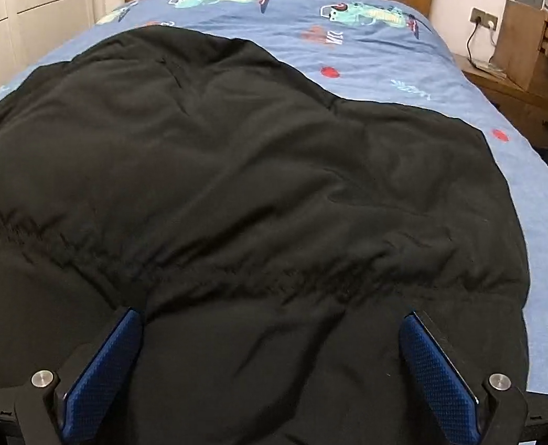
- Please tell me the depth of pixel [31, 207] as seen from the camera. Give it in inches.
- Estimated at 4.3 in.
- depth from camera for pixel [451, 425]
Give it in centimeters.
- It's roughly 6.1 cm from the lens.
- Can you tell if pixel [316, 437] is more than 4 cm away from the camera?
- Yep
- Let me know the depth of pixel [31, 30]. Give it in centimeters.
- Roughly 96.6 cm from the viewpoint.
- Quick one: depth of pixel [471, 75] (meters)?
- Roughly 1.104 m.
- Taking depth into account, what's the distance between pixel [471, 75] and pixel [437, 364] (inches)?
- That's roughly 58.0 in.
